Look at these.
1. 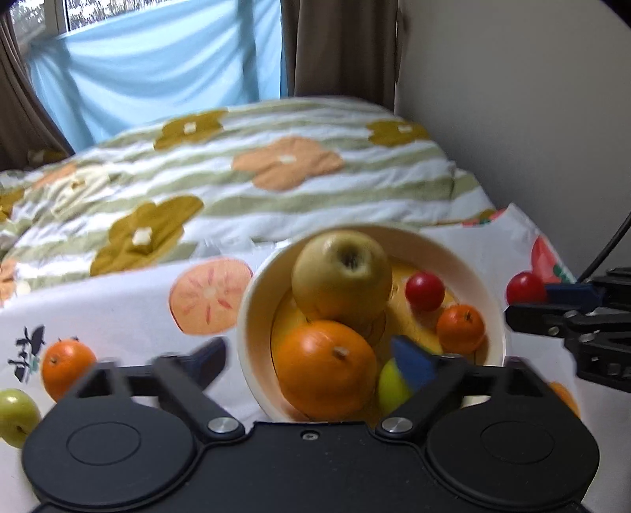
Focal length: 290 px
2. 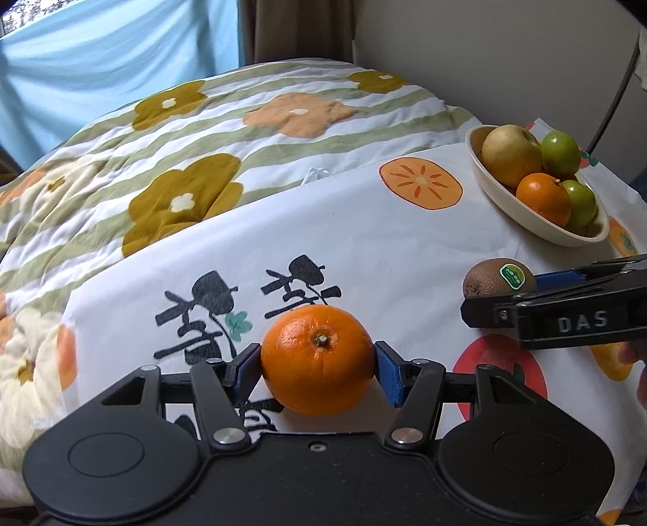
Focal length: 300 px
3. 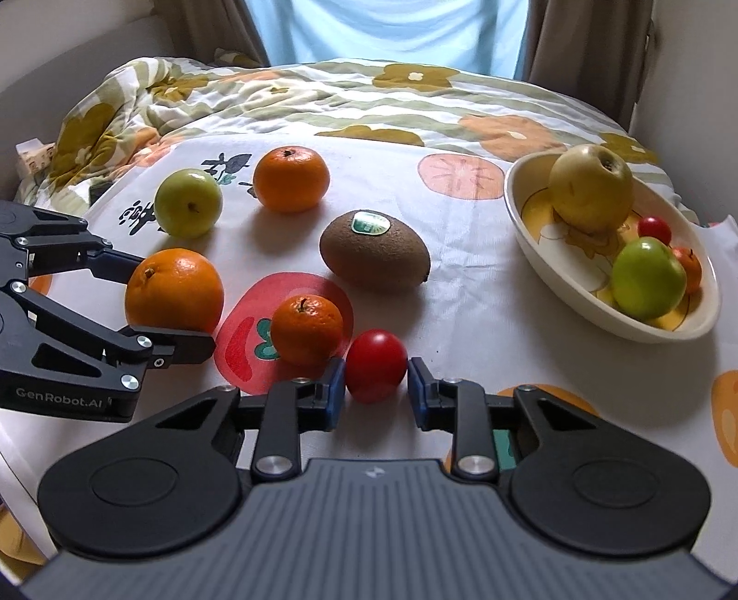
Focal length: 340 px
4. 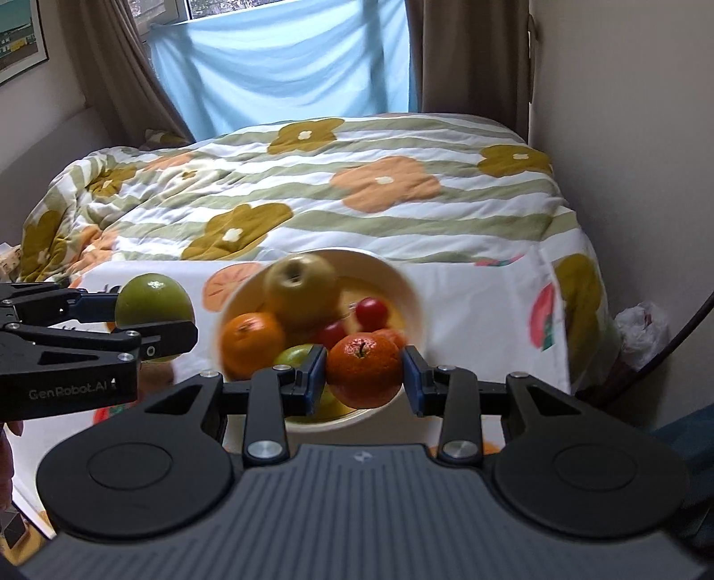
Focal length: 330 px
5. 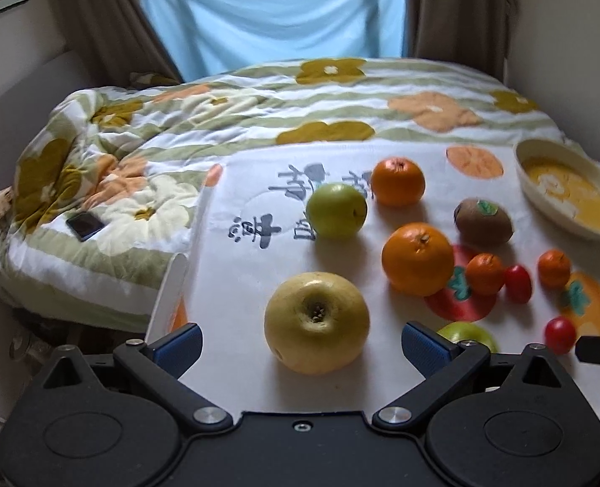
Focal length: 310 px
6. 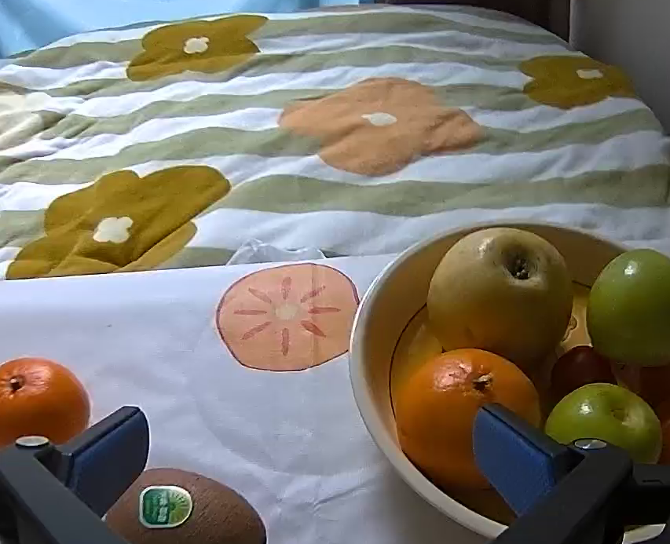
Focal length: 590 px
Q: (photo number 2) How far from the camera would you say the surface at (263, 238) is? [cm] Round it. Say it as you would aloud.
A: twenty-three centimetres
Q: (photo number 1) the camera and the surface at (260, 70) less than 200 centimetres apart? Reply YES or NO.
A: YES
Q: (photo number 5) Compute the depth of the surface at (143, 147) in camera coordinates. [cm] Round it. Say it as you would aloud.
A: eighty-seven centimetres
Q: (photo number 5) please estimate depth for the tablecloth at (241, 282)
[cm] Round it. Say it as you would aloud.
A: twenty-seven centimetres
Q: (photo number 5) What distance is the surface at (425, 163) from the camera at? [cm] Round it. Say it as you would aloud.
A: thirty-seven centimetres
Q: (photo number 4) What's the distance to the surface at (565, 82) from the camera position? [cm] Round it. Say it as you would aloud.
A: eighty-one centimetres
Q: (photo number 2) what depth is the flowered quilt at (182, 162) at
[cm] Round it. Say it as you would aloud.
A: fifty-eight centimetres
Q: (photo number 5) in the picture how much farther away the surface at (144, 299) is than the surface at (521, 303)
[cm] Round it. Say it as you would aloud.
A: thirty-two centimetres
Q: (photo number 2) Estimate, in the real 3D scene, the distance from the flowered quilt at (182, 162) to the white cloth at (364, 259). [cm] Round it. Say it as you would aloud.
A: fifty-five centimetres
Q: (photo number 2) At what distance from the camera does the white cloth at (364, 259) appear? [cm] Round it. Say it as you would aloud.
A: twenty-two centimetres
